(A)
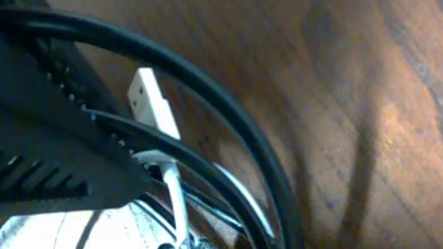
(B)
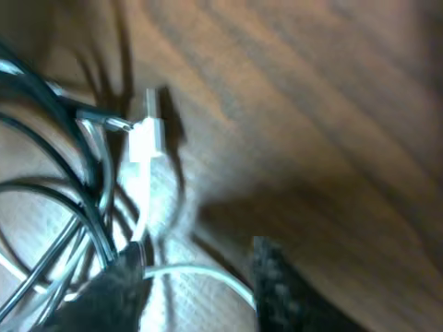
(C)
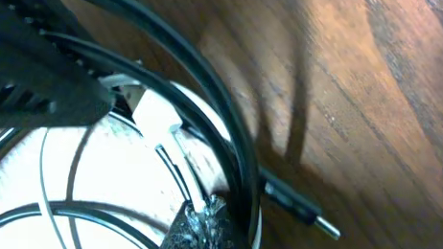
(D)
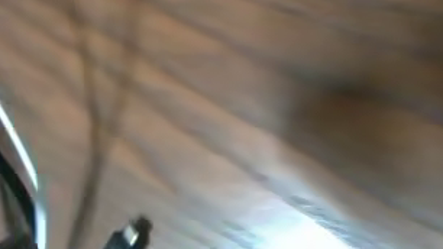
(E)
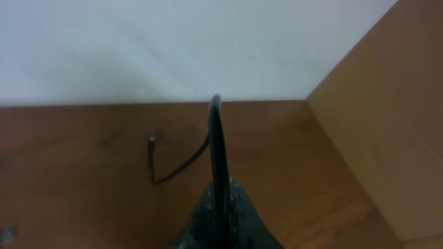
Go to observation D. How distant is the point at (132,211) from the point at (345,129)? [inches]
about 3.3 inches
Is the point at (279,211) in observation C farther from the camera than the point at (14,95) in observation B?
nope
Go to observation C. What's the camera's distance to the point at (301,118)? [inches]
about 3.9 inches
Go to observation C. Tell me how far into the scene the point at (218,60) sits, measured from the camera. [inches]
about 4.0 inches
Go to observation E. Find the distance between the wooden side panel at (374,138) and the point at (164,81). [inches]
about 19.0 inches
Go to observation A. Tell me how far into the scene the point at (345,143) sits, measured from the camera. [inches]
about 4.5 inches
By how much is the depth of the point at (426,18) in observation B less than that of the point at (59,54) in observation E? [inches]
8.3 inches
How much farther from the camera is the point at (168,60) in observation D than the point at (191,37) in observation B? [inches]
1.9 inches
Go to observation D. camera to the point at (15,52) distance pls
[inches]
about 8.1 inches
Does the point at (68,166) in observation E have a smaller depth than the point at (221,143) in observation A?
nope
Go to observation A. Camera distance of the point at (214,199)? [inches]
about 4.5 inches
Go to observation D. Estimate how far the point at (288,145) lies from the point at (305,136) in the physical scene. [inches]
about 0.2 inches
